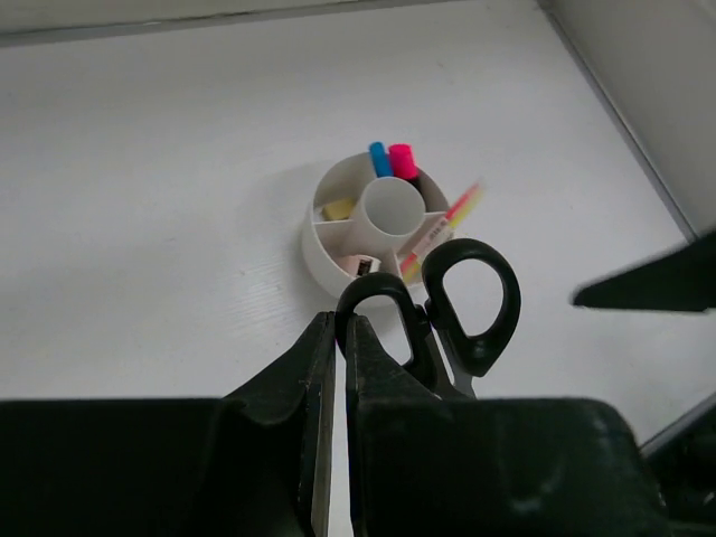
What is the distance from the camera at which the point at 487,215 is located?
579mm

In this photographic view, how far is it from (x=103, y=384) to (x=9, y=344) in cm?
8.8

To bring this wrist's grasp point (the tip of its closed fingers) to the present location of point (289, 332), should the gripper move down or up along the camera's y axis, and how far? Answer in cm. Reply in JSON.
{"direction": "down", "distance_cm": 4.4}

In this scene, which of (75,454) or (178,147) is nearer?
(75,454)

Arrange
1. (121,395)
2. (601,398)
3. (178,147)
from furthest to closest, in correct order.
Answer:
(601,398), (178,147), (121,395)

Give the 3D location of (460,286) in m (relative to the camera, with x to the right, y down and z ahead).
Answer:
(0.121, 0.015, 0.533)

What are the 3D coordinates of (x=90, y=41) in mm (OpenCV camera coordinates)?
(-317, -272, 506)

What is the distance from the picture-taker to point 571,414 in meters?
0.034

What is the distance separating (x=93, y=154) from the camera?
18.25 inches

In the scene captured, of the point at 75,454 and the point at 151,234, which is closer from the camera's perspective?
the point at 75,454

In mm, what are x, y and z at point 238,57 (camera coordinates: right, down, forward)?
(-157, -278, 556)

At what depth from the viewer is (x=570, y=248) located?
1.969 ft

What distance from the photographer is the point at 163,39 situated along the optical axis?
534 mm

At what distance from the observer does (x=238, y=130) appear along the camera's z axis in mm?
521

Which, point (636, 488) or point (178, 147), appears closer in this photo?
point (636, 488)

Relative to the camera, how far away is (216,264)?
0.461 meters

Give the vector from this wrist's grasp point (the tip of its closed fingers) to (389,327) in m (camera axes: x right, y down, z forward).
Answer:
(0.038, 0.042, 0.341)

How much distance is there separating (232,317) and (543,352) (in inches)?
14.52

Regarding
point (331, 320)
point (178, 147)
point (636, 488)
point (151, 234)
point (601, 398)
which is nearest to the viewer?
point (636, 488)

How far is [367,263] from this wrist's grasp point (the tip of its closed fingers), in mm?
264

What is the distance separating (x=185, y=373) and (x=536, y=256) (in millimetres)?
448

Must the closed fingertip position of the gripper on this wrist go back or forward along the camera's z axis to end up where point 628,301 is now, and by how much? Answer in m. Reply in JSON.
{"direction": "forward", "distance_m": 0.054}

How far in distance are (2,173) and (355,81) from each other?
1.373 ft

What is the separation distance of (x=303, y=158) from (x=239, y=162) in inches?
2.99

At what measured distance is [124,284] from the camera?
430mm

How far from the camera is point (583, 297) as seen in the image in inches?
8.15

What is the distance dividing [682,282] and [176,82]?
1.782 ft
